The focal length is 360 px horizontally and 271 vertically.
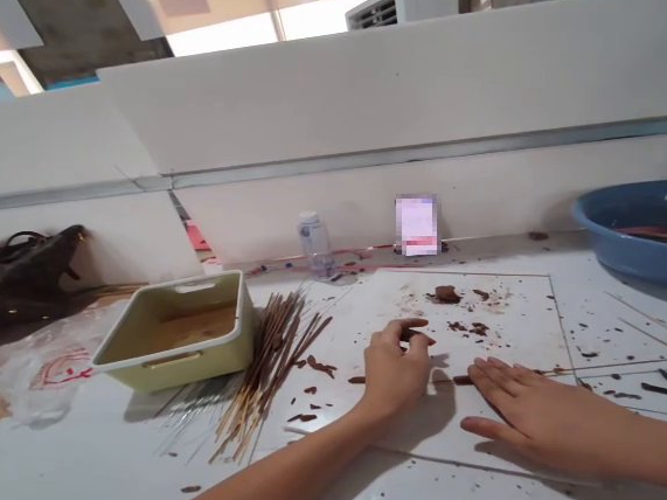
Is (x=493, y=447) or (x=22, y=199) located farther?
(x=22, y=199)

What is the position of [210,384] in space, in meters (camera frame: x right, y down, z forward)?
(-0.171, 0.253, 0.498)

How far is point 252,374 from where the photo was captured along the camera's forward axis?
1.632ft

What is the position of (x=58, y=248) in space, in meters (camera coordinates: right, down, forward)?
(-0.604, 0.001, 0.864)

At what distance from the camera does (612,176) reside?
71.8cm

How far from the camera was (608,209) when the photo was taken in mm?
703

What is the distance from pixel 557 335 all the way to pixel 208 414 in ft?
1.592

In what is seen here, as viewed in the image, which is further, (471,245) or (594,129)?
(471,245)

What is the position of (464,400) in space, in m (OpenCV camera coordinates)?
(0.150, 0.230, 0.378)

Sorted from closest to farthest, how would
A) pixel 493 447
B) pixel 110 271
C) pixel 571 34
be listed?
1. pixel 493 447
2. pixel 571 34
3. pixel 110 271

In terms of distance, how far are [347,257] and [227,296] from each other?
30.7 centimetres

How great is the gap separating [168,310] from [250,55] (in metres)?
0.591

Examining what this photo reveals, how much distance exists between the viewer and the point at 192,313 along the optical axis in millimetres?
678

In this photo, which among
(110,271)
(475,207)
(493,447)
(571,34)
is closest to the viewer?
(493,447)

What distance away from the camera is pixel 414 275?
2.320ft

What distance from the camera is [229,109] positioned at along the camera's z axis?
0.696 m

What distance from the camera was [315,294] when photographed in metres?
0.708

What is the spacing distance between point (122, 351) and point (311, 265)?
388 millimetres

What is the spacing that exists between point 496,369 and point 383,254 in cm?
49.3

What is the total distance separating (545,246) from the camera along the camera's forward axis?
0.752m

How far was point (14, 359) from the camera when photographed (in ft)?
1.834

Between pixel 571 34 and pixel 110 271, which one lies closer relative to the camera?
pixel 571 34

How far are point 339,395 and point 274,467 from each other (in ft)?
0.484
